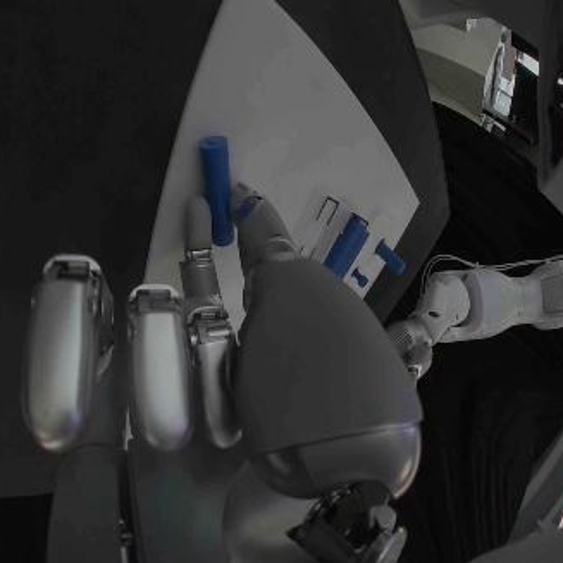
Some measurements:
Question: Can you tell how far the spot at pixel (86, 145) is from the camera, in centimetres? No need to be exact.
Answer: 7 centimetres

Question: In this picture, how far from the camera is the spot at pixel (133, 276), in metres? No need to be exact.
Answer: 0.12 metres

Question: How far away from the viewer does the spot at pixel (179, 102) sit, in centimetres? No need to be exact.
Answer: 9 centimetres

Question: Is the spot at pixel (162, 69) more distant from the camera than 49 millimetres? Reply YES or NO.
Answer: YES

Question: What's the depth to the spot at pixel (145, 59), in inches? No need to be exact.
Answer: 3 inches

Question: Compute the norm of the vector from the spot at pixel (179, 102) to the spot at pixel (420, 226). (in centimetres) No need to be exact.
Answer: 49 centimetres

